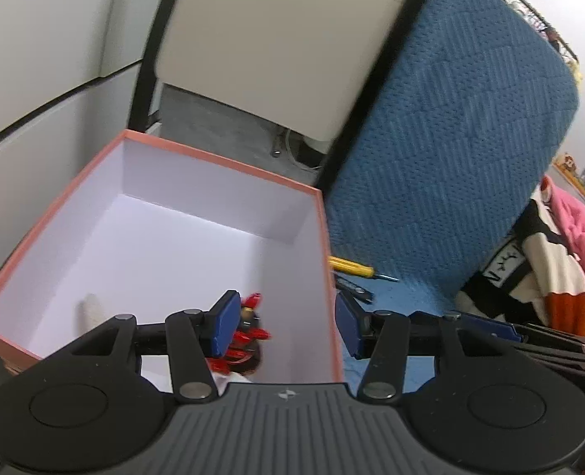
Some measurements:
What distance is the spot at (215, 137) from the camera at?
148.3 centimetres
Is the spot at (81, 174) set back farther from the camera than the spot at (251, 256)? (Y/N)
N
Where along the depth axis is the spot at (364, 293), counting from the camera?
51.0 centimetres
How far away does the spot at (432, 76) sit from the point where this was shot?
36.2 centimetres
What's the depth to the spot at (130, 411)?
5.0 centimetres
